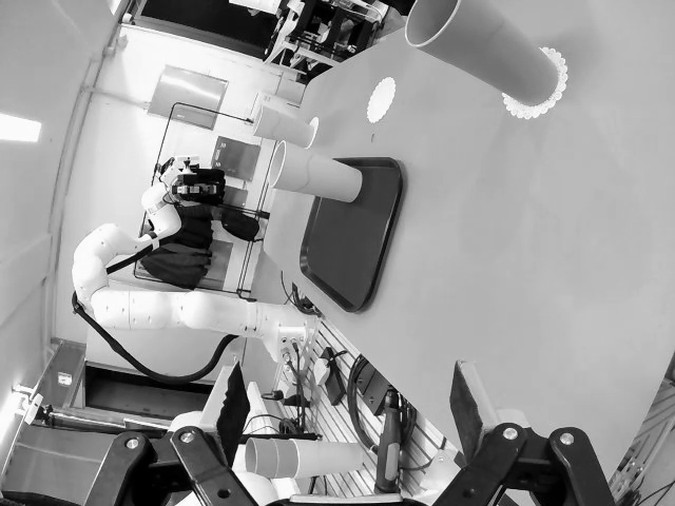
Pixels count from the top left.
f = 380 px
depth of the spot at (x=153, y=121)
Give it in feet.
12.4
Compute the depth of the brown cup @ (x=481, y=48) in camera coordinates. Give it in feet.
1.0
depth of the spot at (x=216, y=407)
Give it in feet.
0.4
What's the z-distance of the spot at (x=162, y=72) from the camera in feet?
11.9
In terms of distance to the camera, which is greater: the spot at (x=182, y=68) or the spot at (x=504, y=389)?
spot at (x=182, y=68)
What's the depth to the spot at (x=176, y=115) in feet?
12.6
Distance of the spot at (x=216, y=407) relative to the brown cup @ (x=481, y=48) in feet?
1.1
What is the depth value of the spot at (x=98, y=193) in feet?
12.3
